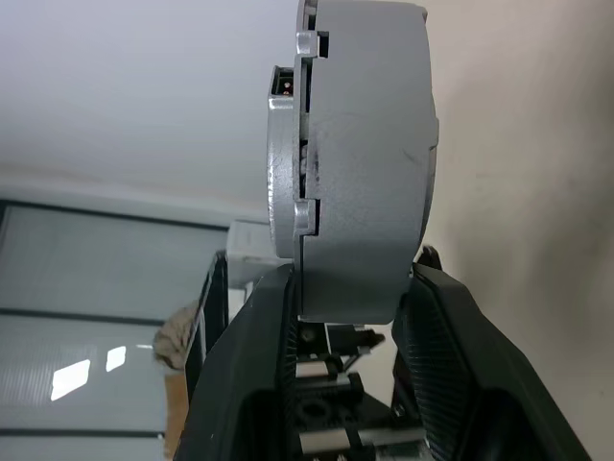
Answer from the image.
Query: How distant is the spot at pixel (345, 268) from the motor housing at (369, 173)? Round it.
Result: 2 centimeters
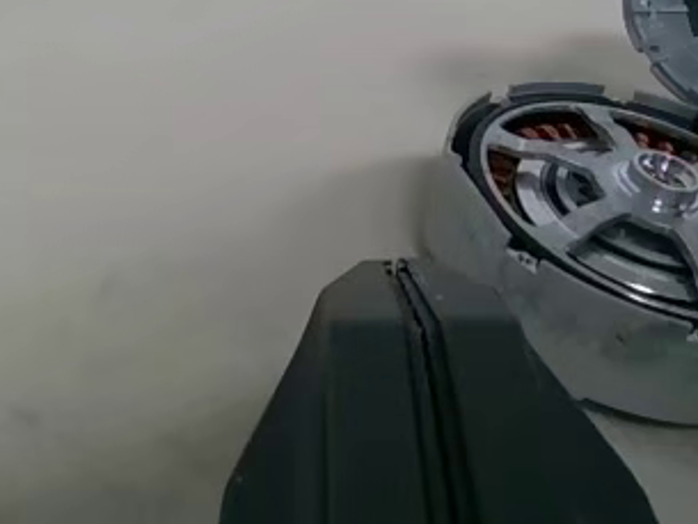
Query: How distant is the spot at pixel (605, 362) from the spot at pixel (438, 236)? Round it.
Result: 4 centimeters
